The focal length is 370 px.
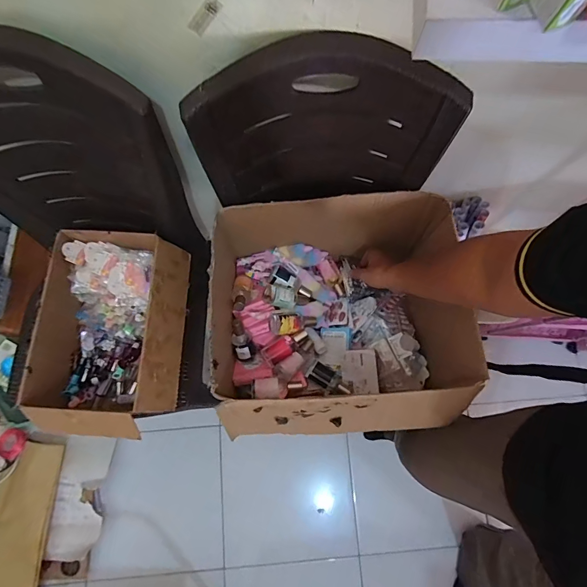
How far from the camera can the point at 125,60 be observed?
1.783ft

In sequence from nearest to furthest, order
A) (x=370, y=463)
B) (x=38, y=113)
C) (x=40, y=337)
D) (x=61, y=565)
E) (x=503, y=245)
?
1. (x=503, y=245)
2. (x=38, y=113)
3. (x=40, y=337)
4. (x=61, y=565)
5. (x=370, y=463)

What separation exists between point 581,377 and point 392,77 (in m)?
0.499

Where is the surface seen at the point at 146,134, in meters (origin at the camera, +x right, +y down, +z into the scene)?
(-0.214, -0.231, 0.543)

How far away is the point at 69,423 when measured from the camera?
2.112ft

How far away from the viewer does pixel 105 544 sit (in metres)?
1.078

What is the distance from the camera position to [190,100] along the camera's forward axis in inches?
19.31

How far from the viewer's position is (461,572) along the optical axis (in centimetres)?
108.6

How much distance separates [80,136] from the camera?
57.8 centimetres

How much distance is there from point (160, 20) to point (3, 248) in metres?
0.852

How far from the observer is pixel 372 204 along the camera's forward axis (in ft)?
2.189

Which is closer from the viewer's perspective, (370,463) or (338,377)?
(338,377)

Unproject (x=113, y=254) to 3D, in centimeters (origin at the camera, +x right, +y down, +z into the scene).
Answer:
(-36.2, -7.9, 75.3)

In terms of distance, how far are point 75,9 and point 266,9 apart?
242 mm

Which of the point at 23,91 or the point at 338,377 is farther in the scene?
the point at 338,377

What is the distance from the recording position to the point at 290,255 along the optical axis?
779 millimetres

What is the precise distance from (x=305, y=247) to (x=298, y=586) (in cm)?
105.4

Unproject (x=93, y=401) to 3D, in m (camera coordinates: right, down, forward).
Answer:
(-0.409, 0.221, 0.765)

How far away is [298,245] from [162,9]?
1.427 feet

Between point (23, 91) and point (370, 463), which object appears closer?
point (23, 91)

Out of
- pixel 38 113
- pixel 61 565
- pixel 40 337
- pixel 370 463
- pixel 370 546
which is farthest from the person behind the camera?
pixel 370 463

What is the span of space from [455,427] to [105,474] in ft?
3.261

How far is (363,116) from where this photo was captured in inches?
22.21
